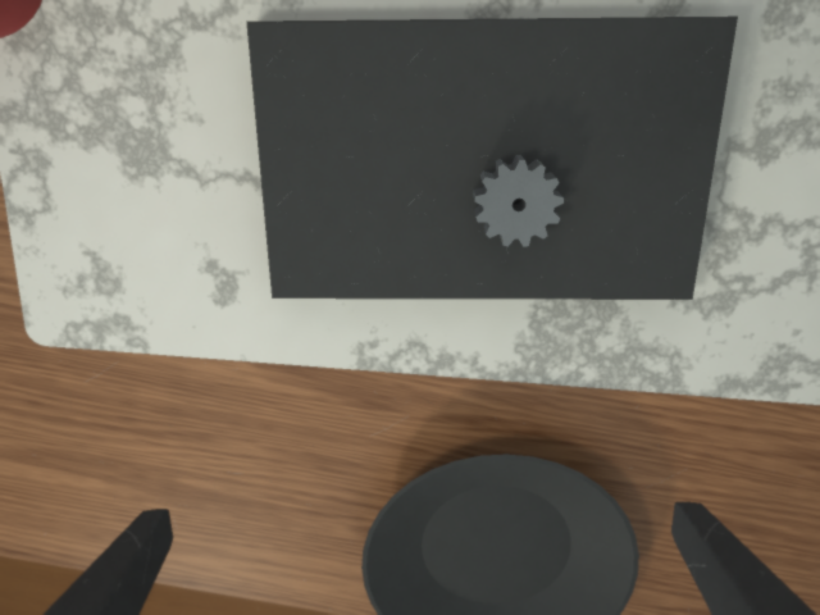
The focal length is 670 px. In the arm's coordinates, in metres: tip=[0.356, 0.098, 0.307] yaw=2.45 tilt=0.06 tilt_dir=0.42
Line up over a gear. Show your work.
Gear: at (524, 212)
Spot straight below the gripper: (427, 217)
Gap right in the image: about 0.045 m
Gap up in the image: about 0.006 m
Image right, in the arm's axes = (cos(yaw), sin(yaw)) = (cos(2.45), sin(2.45)) = (-0.770, 0.638)
Image up, in the arm's axes = (-sin(yaw), cos(yaw)) = (-0.638, -0.770)
Move = gap right * image right + gap up * image up = 0.045 * (-0.770, 0.638) + 0.006 * (-0.638, -0.770) = (-0.038, 0.024) m
New position = tip + move = (0.356, 0.098) + (-0.038, 0.024) = (0.318, 0.122) m
Distance to move = sqrt((-0.038)^2 + 0.024^2) = 0.045 m
Lined up before moving (within 0.02 m)? 0.045 >= 0.02, so no
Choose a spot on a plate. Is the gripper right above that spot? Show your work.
Plate: at (500, 543)
Spot straight below the gripper: (427, 217)
Gap right in the image: about 0.044 m
Gap up in the image: about -0.219 m
Image right, in the arm's axes = (cos(yaw), sin(yaw)) = (cos(2.45), sin(2.45)) = (-0.770, 0.638)
Image up, in the arm's axes = (-sin(yaw), cos(yaw)) = (-0.638, -0.770)
Move = gap right * image right + gap up * image up = 0.044 * (-0.770, 0.638) + (-0.219) * (-0.638, -0.770) = (0.106, 0.197) m
New position = tip + move = (0.356, 0.098) + (0.106, 0.197) = (0.462, 0.295) m
Distance to move = sqrt(0.106^2 + 0.197^2) = 0.224 m
Lined up (within 0.02 m)? 0.224 >= 0.02, so no
